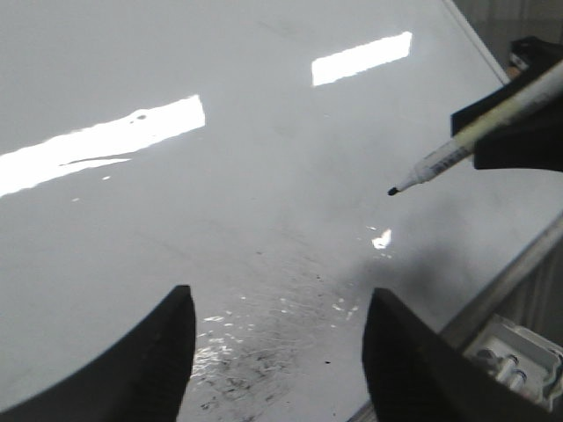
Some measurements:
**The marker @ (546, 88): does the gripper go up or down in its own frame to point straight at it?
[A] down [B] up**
B

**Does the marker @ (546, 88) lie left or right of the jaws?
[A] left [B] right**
B

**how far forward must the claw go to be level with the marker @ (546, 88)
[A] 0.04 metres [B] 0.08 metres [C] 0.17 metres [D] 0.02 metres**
C

